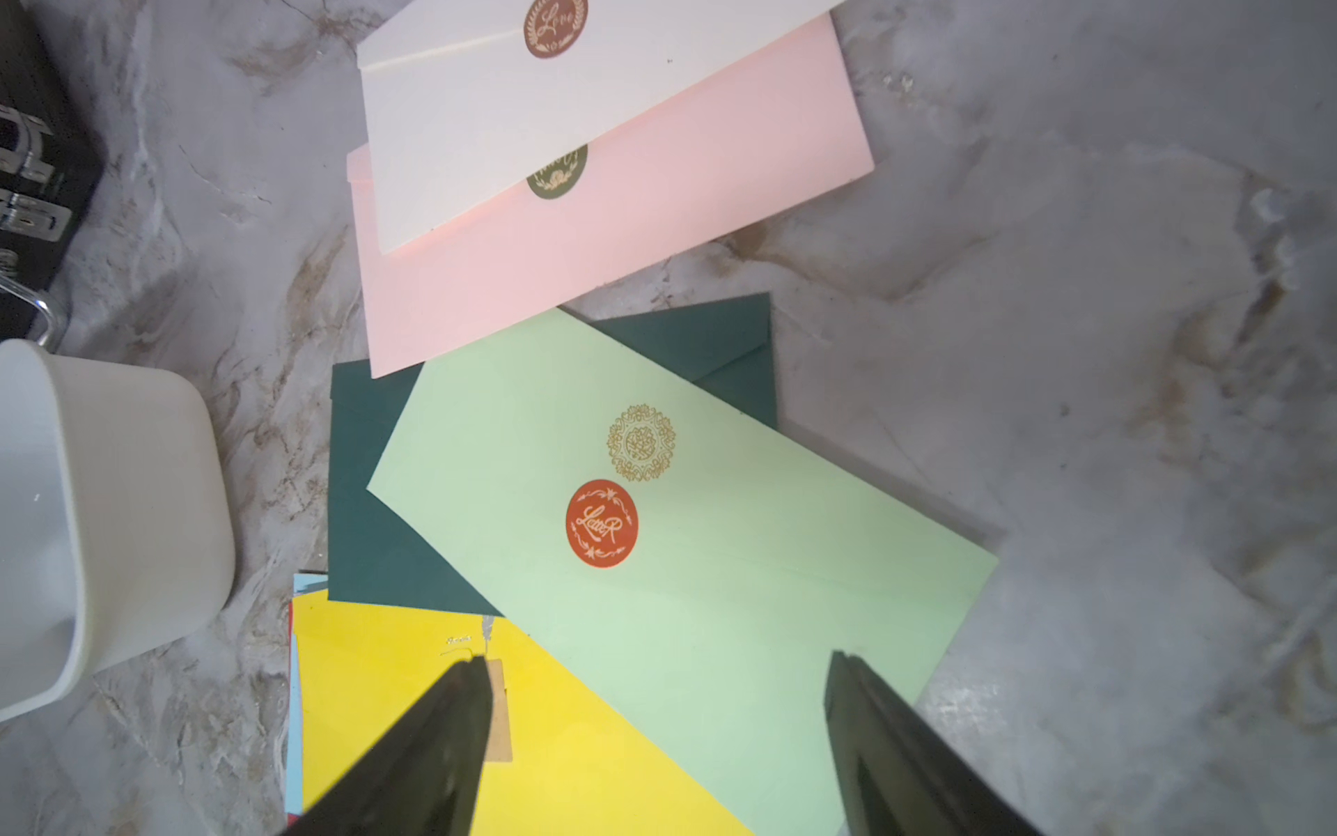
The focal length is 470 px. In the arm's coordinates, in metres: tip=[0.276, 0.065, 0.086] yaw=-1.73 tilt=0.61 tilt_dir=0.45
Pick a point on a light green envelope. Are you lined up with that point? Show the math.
Light green envelope: at (686, 578)
Going straight down, the gripper lands at: (741, 576)
Error right in the image ~ -0.020 m
Error up in the image ~ -0.003 m
Image right, in the arm's axes = (cos(yaw), sin(yaw)) = (cos(-1.73), sin(-1.73)) = (-0.159, -0.987)
Image up, in the arm's axes = (-sin(yaw), cos(yaw)) = (0.987, -0.159)
Move = error right * image right + error up * image up = -0.020 * (-0.159, -0.987) + (-0.003) * (0.987, -0.159) = (0.000, 0.020) m
Goal = tip + move = (0.276, 0.065) + (0.000, 0.020) = (0.276, 0.085) m
Distance to move = sqrt(0.000**2 + 0.020**2) = 0.02000 m
Lined up (within 0.02 m)? 0.02000 >= 0.02, so no
